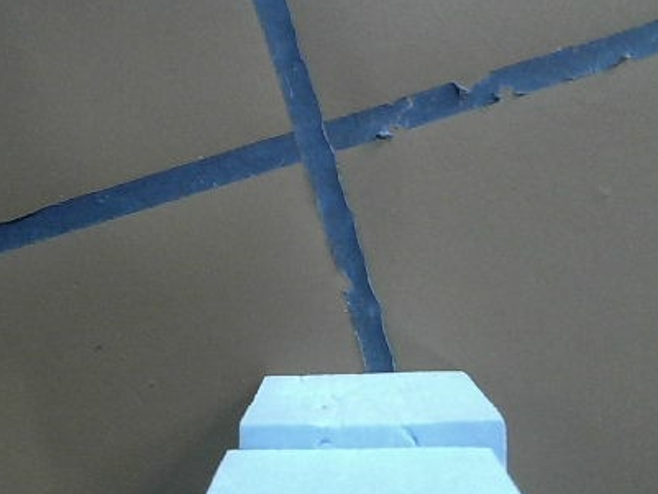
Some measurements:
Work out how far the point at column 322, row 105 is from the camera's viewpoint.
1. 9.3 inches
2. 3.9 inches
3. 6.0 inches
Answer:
1
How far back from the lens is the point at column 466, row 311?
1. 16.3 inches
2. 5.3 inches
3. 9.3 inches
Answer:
3
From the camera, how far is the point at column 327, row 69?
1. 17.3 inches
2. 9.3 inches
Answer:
2
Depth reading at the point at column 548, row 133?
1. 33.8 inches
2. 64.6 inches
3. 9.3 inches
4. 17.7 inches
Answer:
3
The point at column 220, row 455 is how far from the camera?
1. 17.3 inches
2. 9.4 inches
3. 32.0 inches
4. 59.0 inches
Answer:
2
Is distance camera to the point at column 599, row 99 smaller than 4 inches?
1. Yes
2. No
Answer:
2
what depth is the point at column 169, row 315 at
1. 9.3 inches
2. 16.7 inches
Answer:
1
